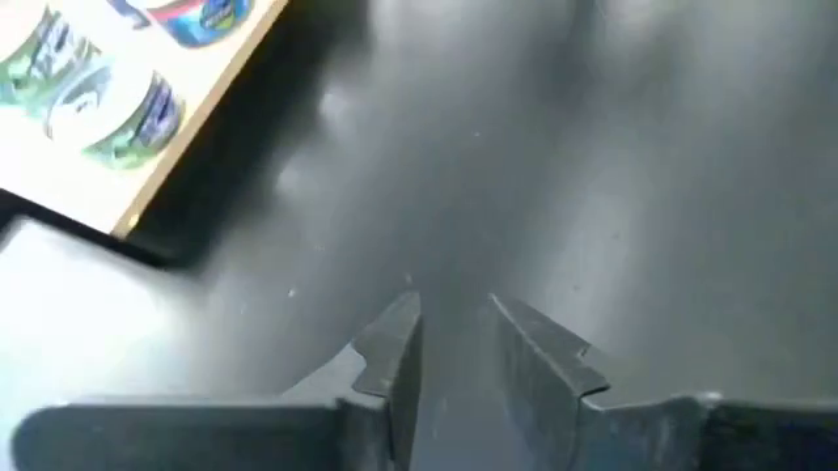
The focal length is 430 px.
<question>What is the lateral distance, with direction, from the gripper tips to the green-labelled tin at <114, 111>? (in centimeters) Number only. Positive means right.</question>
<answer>-20.8</answer>
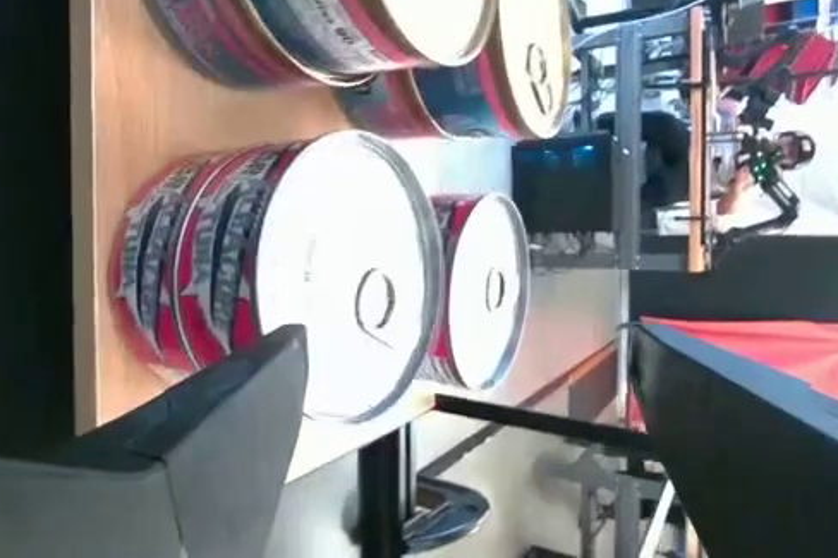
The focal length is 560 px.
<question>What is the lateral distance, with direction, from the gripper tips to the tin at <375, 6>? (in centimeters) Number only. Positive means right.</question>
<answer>-2.3</answer>
